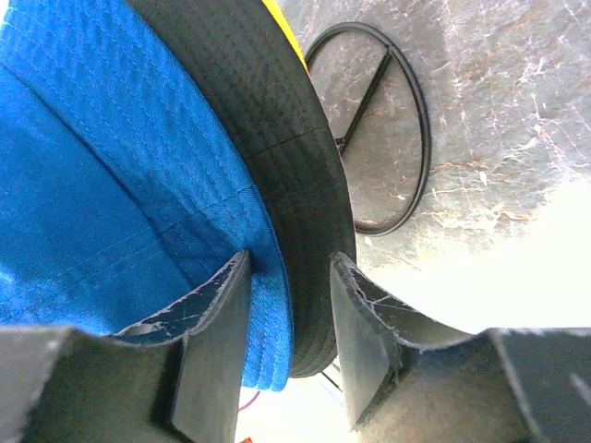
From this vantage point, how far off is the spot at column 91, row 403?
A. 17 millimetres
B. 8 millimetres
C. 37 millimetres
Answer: C
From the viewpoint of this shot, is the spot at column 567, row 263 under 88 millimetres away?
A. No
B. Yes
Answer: A
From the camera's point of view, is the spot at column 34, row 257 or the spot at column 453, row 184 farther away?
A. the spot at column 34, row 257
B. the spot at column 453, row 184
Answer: B
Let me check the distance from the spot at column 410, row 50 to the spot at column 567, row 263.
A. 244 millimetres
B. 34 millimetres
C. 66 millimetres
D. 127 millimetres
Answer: D
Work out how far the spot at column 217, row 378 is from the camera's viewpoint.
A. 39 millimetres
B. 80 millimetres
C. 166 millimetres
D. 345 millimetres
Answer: B
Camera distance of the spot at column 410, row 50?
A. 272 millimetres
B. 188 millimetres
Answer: B
